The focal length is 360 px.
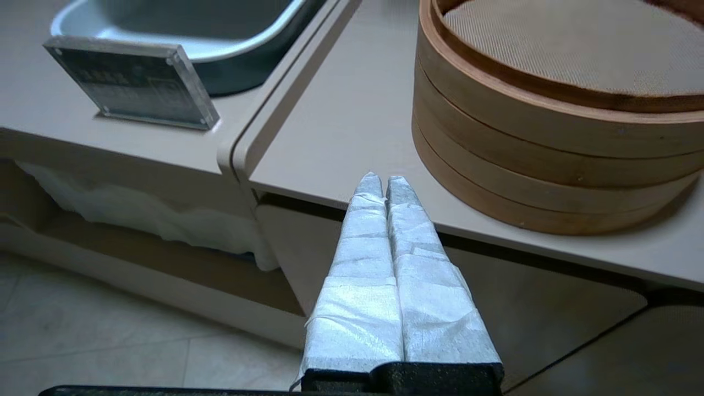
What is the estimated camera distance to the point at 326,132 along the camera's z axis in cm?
38.0

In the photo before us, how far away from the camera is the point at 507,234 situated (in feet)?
0.988

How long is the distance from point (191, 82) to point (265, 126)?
86mm

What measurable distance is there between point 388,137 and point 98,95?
1.133 ft

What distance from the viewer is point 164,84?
0.365 m

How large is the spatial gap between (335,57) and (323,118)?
0.108 meters

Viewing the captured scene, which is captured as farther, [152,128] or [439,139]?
[152,128]

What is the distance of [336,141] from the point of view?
372 millimetres

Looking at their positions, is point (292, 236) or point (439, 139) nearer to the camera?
point (439, 139)

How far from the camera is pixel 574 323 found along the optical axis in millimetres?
372

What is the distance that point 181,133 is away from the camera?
1.345 ft

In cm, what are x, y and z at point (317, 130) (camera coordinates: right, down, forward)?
(-3.8, -7.8, 38.3)

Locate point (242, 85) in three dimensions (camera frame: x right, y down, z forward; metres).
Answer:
(-0.134, -0.144, 0.433)

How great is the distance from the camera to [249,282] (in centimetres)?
80.5

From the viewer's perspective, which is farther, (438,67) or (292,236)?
(292,236)

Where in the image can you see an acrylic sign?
[132,82]

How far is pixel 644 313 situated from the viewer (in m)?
0.316

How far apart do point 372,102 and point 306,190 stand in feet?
0.441
